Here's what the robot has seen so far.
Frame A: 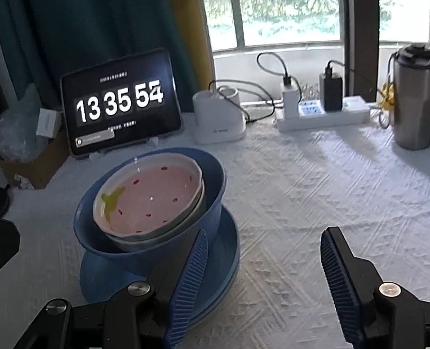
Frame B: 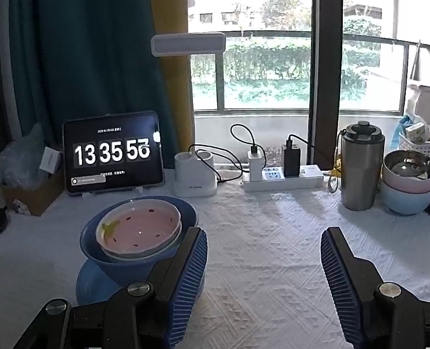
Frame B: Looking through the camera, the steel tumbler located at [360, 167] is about 50 centimetres away.
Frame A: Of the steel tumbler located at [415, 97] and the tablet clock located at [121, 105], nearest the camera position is the steel tumbler.
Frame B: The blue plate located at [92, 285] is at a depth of 38 centimetres.
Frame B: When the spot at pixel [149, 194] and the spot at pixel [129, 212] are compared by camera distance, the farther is the spot at pixel [149, 194].
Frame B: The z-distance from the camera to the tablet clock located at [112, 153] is 67 centimetres.
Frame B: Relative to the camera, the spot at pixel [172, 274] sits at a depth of 9 centimetres.
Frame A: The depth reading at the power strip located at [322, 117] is 51 centimetres.
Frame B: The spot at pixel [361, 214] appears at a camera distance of 52 centimetres.
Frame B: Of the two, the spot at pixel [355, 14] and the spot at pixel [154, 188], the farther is the spot at pixel [355, 14].
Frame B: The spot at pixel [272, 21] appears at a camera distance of 171 centimetres.
